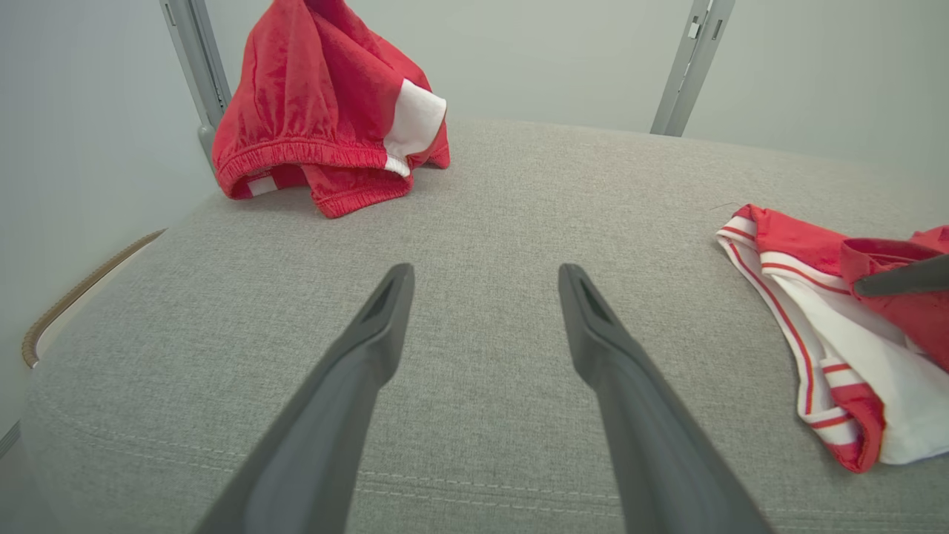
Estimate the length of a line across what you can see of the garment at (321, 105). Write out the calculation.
Real size ≈ 15.3 cm
Opposite edges: (236, 89), (445, 130)
Size in the image = √((445 − 236)² + (130 − 89)²) = 213 px
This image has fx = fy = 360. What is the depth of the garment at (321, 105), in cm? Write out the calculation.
Distance from the camera = focal length × real size / size in the image = 360 × 15.3 / 213 = 25.9 cm
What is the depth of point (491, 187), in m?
0.33
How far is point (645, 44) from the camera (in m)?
0.69
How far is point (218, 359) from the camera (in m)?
0.20
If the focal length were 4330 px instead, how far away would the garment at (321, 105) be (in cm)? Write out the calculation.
Distance from the camera = focal length × real size / size in the image = 4330 × 15.3 / 213 = 311.0 cm
